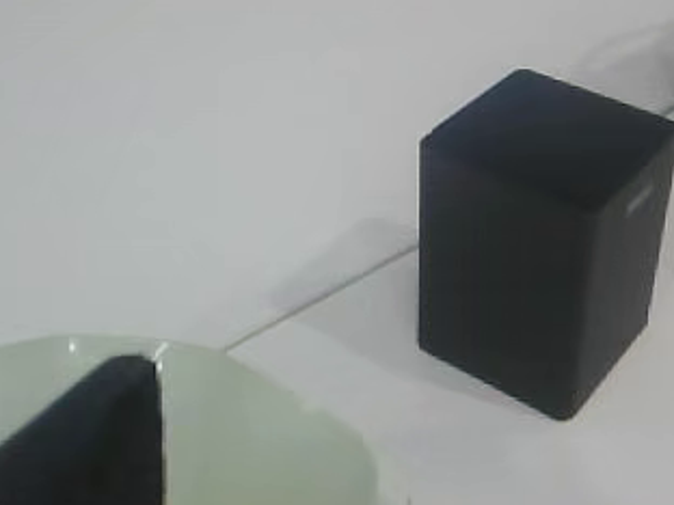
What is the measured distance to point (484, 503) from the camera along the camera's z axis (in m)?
0.39

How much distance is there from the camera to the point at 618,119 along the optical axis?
39.8 cm

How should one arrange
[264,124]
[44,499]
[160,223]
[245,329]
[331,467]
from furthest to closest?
[264,124]
[160,223]
[245,329]
[331,467]
[44,499]

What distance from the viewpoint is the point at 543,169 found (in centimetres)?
37.1

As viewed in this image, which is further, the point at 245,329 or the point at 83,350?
the point at 245,329

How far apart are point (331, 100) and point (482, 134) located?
0.23 metres

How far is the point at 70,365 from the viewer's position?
378mm

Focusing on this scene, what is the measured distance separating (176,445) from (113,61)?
333 mm

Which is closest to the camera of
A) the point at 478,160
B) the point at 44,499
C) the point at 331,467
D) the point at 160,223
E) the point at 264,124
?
the point at 44,499

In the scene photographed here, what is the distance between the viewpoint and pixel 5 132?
58.6 centimetres

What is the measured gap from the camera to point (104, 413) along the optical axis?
4.17 inches

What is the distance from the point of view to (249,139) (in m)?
0.58

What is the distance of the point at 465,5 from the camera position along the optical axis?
0.69 metres

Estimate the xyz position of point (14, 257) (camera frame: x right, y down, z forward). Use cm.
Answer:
(-14.6, 0.1, 50.6)

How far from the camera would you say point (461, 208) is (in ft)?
1.27

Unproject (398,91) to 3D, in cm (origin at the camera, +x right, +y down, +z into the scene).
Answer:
(3.5, -9.3, 61.1)

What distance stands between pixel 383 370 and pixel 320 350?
2.8 centimetres

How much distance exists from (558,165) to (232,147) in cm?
24.0

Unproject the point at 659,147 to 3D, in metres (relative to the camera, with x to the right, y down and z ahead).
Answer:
(0.119, -0.038, 0.383)

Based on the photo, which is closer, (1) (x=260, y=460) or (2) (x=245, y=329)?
(1) (x=260, y=460)

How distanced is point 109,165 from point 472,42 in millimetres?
239

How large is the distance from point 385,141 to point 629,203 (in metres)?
0.22

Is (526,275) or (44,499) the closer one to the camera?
(44,499)
